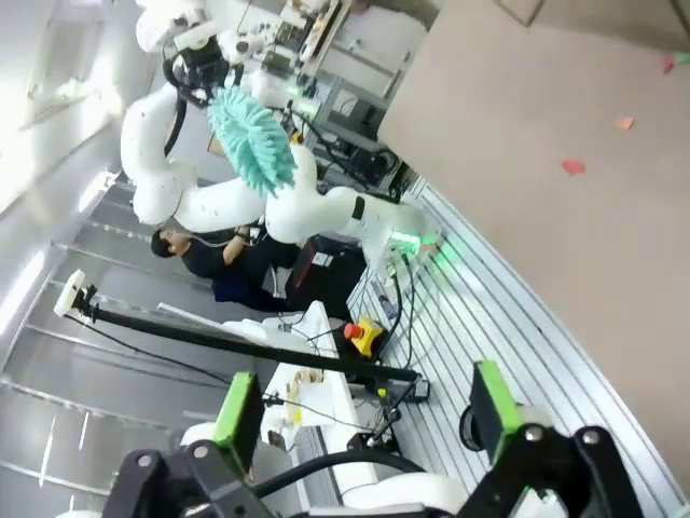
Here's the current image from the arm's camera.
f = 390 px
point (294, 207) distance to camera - 81.1 cm.
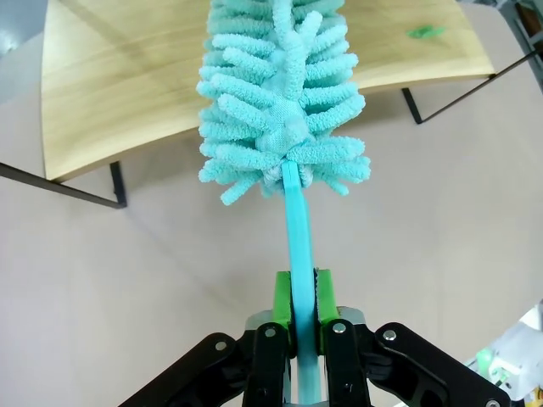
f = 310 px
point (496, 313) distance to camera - 38.6 cm.
